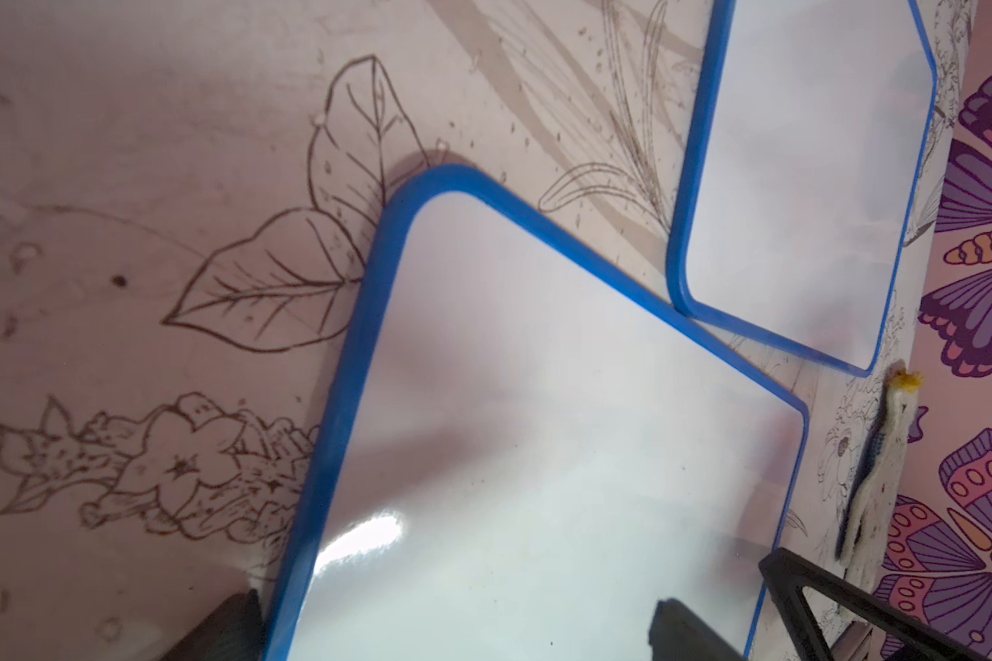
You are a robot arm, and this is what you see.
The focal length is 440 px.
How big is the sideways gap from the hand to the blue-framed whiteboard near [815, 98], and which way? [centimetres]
right: 17.1
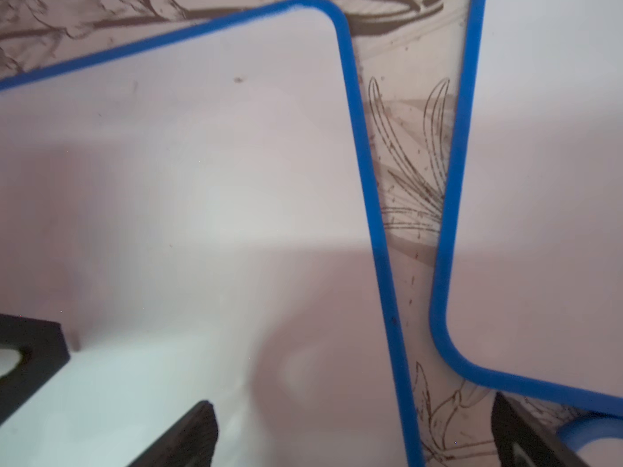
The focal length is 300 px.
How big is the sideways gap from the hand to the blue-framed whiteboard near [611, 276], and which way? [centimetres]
right: 9.2
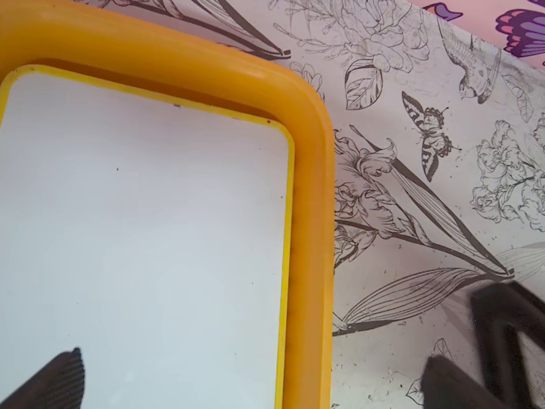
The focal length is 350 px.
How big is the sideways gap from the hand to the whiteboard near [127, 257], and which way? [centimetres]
left: 8.9
